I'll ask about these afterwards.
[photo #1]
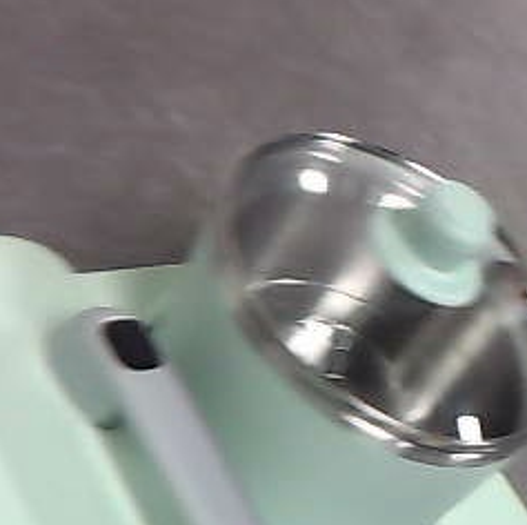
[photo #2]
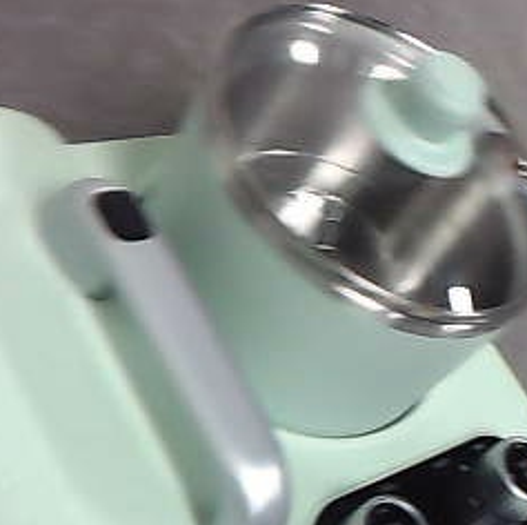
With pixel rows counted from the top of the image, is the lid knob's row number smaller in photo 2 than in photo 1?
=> yes
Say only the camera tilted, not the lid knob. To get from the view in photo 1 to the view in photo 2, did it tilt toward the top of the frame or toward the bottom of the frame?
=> toward the bottom of the frame
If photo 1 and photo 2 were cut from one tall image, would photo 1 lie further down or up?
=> up
